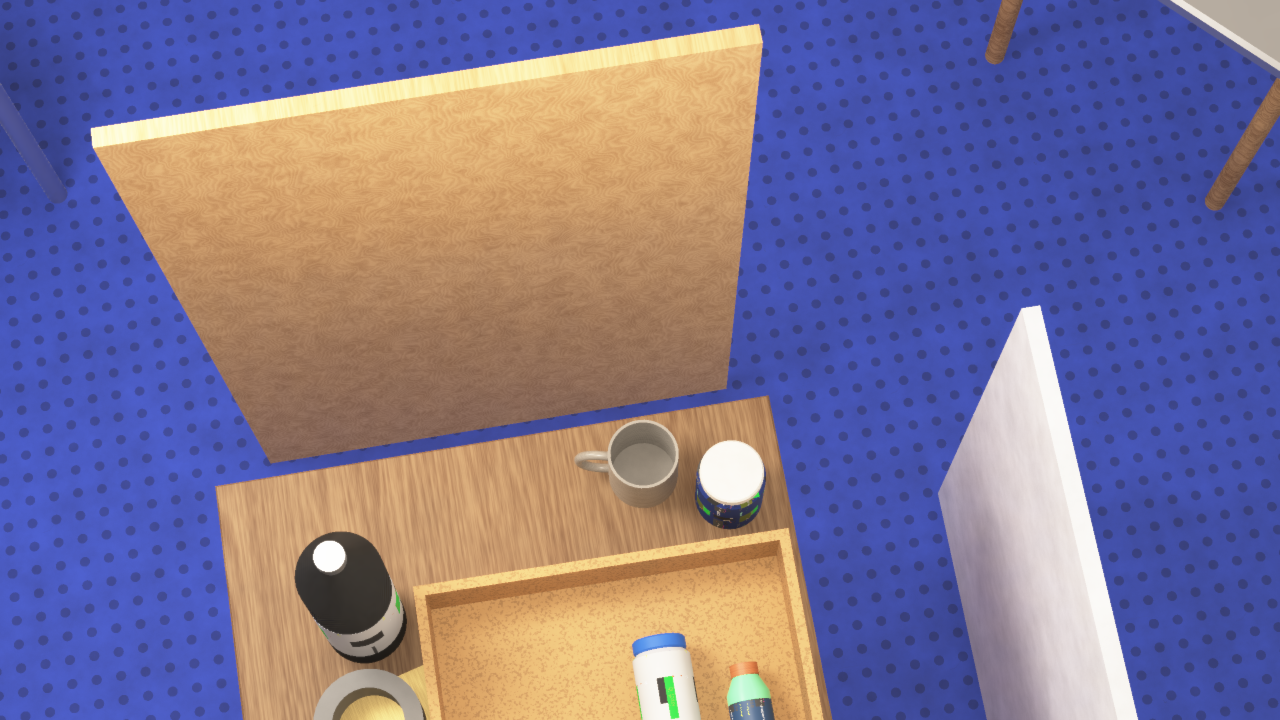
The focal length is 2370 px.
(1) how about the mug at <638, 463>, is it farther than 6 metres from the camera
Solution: no
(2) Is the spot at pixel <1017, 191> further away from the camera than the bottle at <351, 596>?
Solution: yes
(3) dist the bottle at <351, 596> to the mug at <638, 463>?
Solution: 0.43 metres
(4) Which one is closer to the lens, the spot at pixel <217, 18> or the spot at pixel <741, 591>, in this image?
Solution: the spot at pixel <741, 591>
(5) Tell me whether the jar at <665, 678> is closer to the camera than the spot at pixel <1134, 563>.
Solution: yes
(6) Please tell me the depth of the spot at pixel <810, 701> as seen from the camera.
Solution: 2.45 metres
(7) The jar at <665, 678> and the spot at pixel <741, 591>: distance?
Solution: 0.15 metres
